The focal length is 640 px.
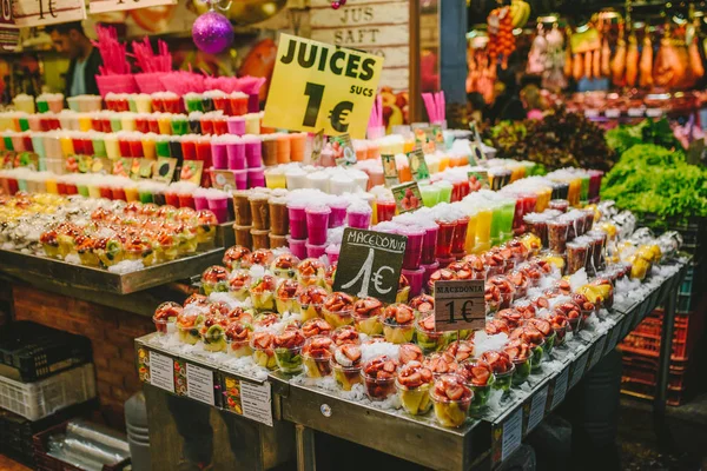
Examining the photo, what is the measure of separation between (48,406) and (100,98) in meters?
2.24

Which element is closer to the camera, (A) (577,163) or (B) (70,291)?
(B) (70,291)

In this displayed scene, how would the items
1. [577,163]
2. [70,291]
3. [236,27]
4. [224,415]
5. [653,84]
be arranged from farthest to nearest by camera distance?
1. [653,84]
2. [236,27]
3. [577,163]
4. [70,291]
5. [224,415]

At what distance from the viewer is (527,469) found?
268 cm

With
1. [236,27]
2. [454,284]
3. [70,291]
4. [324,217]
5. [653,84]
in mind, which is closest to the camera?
[454,284]

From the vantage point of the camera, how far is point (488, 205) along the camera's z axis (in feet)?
10.2

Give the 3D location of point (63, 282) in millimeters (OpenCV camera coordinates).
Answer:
(-1544, 247, 3379)

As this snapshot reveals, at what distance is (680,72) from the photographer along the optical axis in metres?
8.95

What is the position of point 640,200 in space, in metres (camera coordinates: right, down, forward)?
(1.90, -0.23, 4.22)

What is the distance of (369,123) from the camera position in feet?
14.5

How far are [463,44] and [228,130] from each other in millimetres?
2814

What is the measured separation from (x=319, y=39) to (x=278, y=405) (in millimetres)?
4849

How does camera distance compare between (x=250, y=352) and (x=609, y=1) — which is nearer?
(x=250, y=352)

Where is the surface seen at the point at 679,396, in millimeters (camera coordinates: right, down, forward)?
(2207, 1089, 4305)

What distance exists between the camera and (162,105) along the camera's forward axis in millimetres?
4289

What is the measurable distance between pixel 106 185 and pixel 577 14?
668 cm

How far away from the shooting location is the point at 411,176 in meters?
3.66

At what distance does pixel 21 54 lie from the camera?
1038 centimetres

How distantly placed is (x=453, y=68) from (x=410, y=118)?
601 mm

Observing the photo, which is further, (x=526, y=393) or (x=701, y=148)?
(x=701, y=148)

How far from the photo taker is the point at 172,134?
13.6 ft

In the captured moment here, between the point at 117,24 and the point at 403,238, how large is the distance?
7504 millimetres

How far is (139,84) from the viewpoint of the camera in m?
4.52
